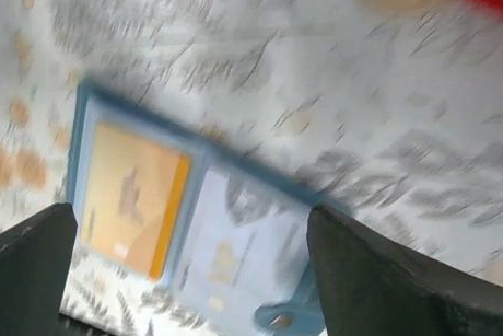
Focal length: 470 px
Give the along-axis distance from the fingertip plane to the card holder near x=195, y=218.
about 4.7 centimetres

